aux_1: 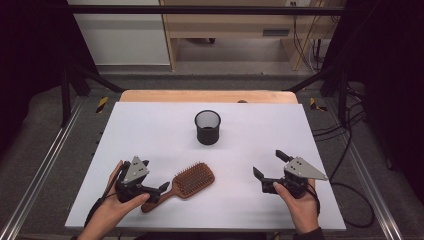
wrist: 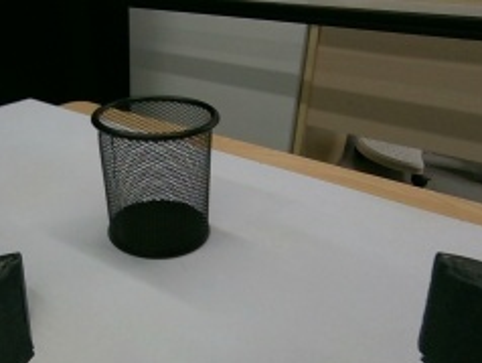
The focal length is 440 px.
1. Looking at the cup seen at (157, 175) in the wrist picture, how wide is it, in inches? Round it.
3 inches
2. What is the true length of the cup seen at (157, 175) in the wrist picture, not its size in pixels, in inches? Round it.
5 inches
